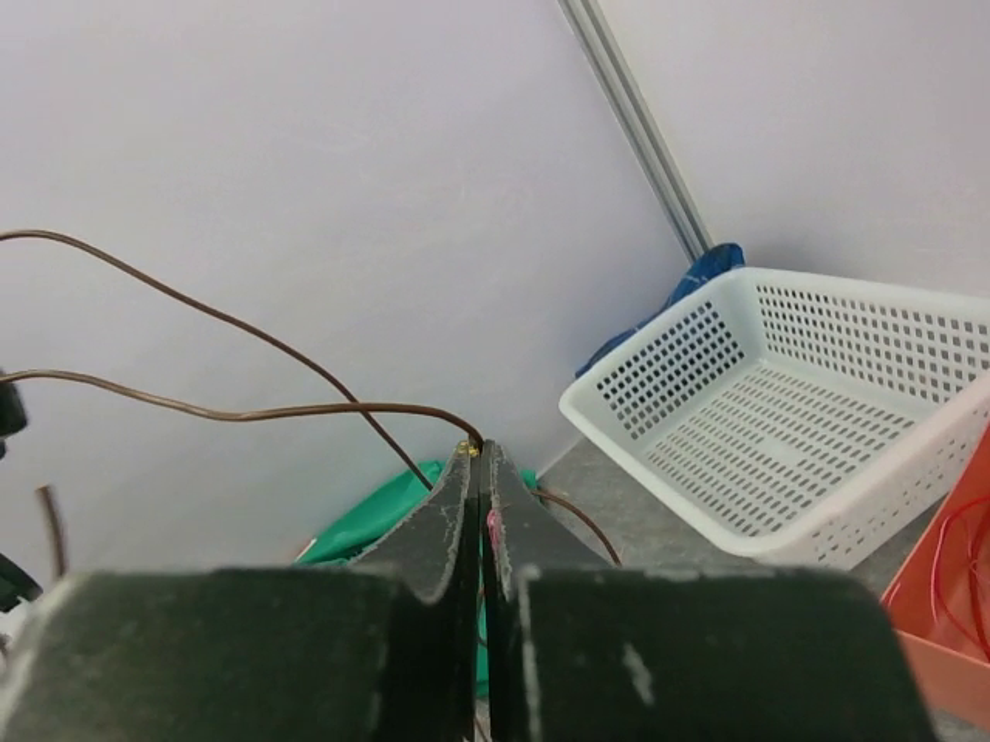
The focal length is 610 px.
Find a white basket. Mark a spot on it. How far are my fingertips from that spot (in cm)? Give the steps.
Where the fingertips would meet: pixel (484, 457), depth ≈ 14.9 cm
White basket: pixel (795, 410), depth ≈ 58.9 cm
Forward = object depth − fingertip depth = 58.9 − 14.9 = 44.0 cm
Right of the fingertips ≈ 29.9 cm
Down from the fingertips ≈ 1.6 cm
Straight-line distance = √(forward² + right² + down²) = √(44.0² + 29.9² + 1.6²) = 53.2 cm
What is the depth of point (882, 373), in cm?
53.0
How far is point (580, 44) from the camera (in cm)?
76.7
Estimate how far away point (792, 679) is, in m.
0.030
